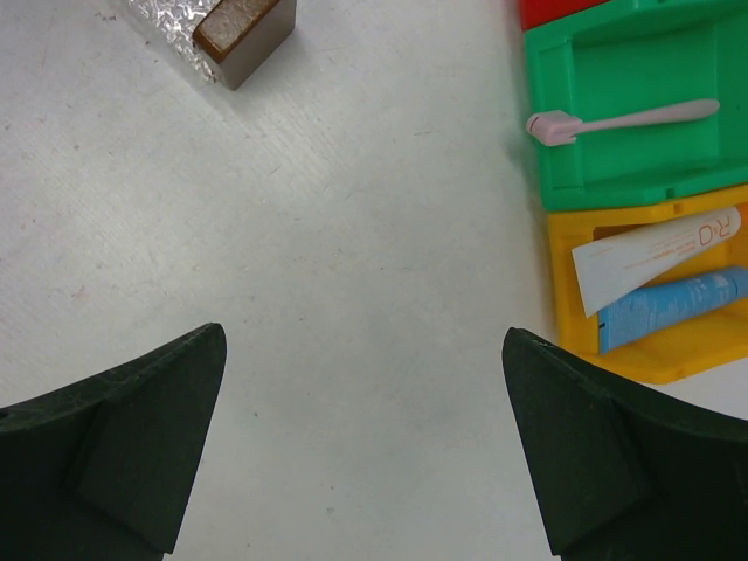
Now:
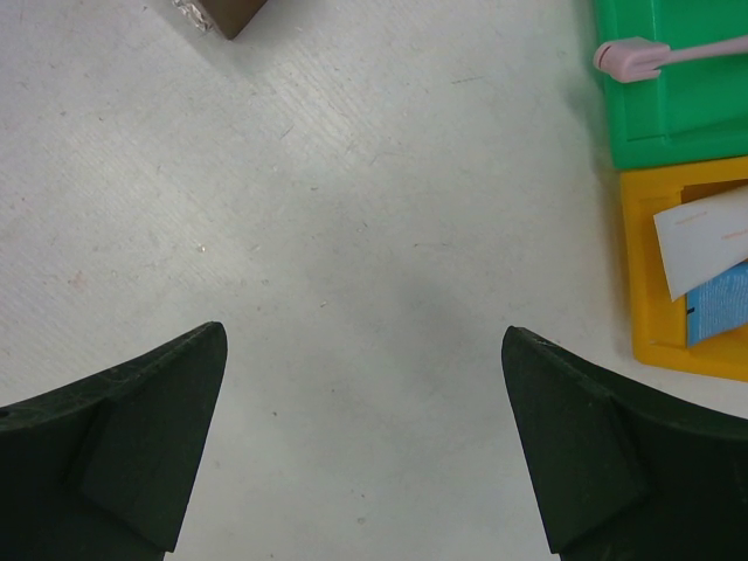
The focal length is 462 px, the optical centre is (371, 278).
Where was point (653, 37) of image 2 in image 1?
[570, 111]
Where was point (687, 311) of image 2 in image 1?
[599, 326]
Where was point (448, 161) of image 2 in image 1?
[410, 199]
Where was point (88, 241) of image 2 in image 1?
[92, 259]
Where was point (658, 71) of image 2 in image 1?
[574, 138]
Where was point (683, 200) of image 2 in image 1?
[594, 238]
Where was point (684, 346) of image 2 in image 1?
[597, 354]
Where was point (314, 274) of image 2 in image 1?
[295, 291]
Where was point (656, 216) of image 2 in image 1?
[574, 250]
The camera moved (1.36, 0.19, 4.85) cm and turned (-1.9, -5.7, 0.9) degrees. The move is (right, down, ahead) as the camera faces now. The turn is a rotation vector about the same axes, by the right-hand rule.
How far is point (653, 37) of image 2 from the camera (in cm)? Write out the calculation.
Same point in image 1: (570, 111)
Lens distortion: small
Corrected for the turn = (570, 111) rotated by (1.9, 5.7, -0.9) degrees = (627, 81)
Parallax in y = 81 - 37 = 44 px
Pixels from centre = 81 - 278 = -197 px
Depth = (focal length × move down - pixels from centre × move ahead) / parallax = (462 × 0.19 - (-197) × 4.85) / 44 = (87.78 - (-955.45)) / 44 = 1043.23 / 44 = 23.7 cm
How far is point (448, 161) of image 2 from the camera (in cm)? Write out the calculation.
Same point in image 1: (410, 199)
Lens distortion: small
Corrected for the turn = (410, 199) rotated by (1.9, 5.7, -0.9) degrees = (456, 181)
Parallax in y = 181 - 161 = 20 px
Pixels from centre = 181 - 278 = -97 px
Depth = (focal length × move down - pixels from centre × move ahead) / parallax = (462 × 0.19 - (-97) × 4.85) / 20 = (87.78 - (-470.45)) / 20 = 558.23 / 20 = 27.9 cm
